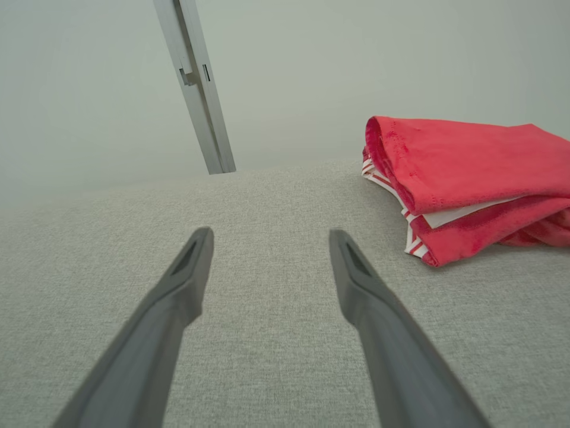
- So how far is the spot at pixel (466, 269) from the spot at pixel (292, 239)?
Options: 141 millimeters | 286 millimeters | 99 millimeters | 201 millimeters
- 141 millimeters
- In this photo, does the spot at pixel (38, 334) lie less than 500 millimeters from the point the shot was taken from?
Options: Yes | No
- Yes
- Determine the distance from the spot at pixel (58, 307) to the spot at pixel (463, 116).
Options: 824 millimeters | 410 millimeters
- 824 millimeters
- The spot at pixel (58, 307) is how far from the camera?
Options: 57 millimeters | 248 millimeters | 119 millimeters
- 248 millimeters
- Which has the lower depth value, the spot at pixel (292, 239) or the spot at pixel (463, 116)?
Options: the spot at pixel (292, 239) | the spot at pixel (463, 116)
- the spot at pixel (292, 239)
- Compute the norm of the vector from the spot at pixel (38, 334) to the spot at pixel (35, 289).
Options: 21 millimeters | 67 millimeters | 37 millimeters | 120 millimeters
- 67 millimeters
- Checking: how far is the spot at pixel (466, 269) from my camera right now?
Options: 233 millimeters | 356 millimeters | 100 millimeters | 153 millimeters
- 233 millimeters
